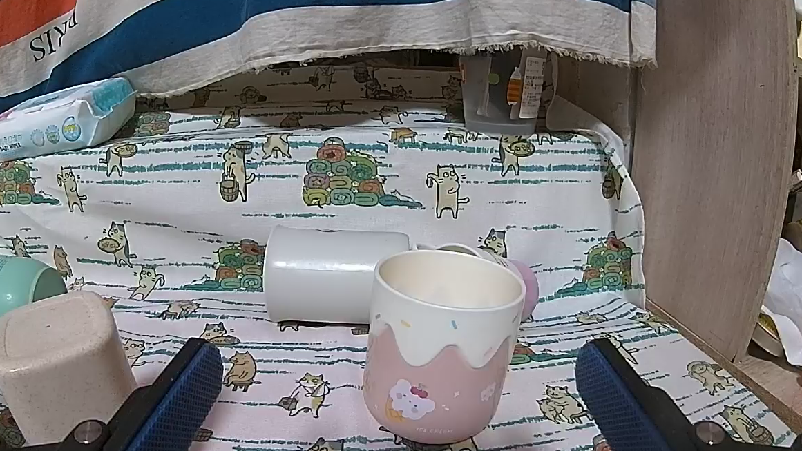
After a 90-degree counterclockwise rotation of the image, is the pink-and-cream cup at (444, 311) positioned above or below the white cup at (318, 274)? above
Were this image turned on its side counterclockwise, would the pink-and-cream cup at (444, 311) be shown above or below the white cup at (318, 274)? above
